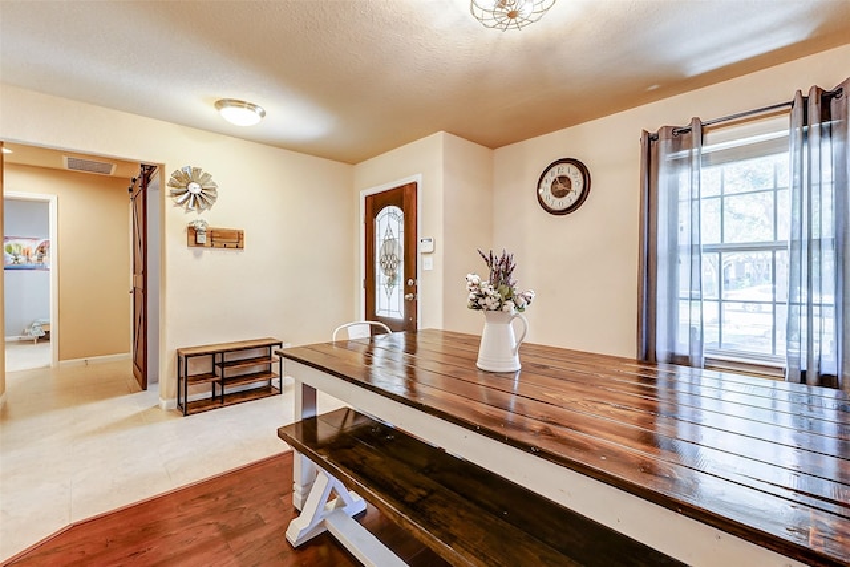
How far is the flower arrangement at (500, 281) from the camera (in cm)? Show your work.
Endpoints: (467, 293), (535, 293)
Real size ≈ 28.7 cm
Size in pixels = 535 - 467 = 68 px
Focal length ≈ 370 px
Distance = focal length * real size / size in pixels = 370 * 28.7 / 68 = 156.2 cm
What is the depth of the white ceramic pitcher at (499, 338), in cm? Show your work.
Endpoints: (501, 311), (501, 373)
Real size ≈ 26.7 cm
Size in pixels = 373 - 311 = 62 px
Distance = focal length * real size / size in pixels = 370 * 26.7 / 62 = 159.3 cm
